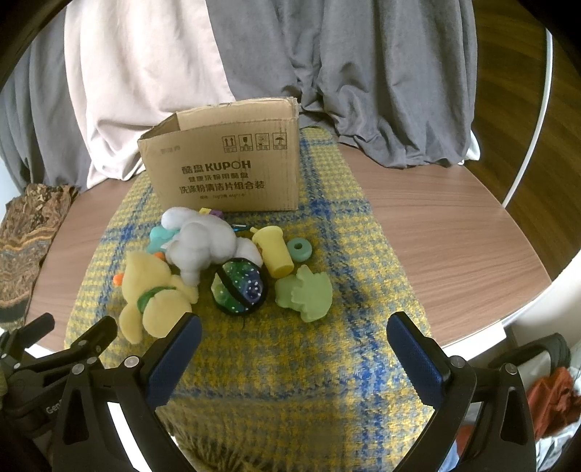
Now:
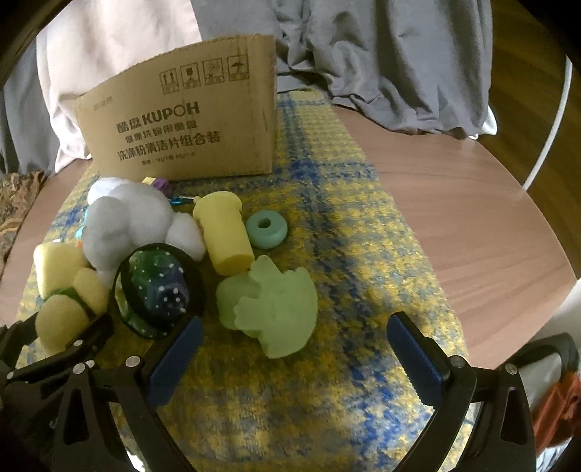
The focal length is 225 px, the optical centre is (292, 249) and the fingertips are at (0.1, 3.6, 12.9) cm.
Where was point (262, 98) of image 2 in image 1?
[294, 162]
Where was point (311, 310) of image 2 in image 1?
[329, 296]
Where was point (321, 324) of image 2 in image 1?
[334, 305]
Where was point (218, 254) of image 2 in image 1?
[274, 265]
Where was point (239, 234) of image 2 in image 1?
[285, 253]
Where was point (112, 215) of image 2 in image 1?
[201, 236]
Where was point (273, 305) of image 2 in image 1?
[310, 292]
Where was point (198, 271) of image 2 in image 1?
[265, 274]
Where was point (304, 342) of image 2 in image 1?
[324, 314]
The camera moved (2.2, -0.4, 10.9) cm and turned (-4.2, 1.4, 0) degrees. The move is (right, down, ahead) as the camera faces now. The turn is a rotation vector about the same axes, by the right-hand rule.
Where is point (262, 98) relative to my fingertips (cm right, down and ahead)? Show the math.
Same point in image 1: (294, 162)
Lens distortion: too large to triangulate
Depth ≈ 16.0 cm
Right of the camera ≈ -2.6 cm
Down from the camera ≈ -12.9 cm
From the fingertips = (right, down, depth) - fingertips = (-2.6, -12.9, 16.0) - (0.1, 3.6, 12.9) = (-2.7, -16.5, 3.1) cm
Between the fingers? no
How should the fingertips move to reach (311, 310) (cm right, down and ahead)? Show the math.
Same point in image 1: (329, 296)
Lens distortion: small
Corrected for the turn = (329, 296) rotated by (4.2, -1.4, 0) degrees = (323, 279)
Shift in y = 279 - 310 = -31 px
Pixels from centre = 279 - 249 = 30 px
Depth = (focal length × move down - pixels from centre × move ahead) / shift = (225 × (-0.4) - 30 × 10.9) / (-31) = (-90 - 327) / (-31) = -417 / (-31) = 13.5 cm
Right of the camera ≈ 1.2 cm
Down from the camera ≈ 3.8 cm
From the fingertips = (right, down, depth) - fingertips = (1.2, 3.8, 13.5) - (0.1, 3.6, 12.9) = (1.1, 0.2, 0.6) cm
Between the fingers? maybe
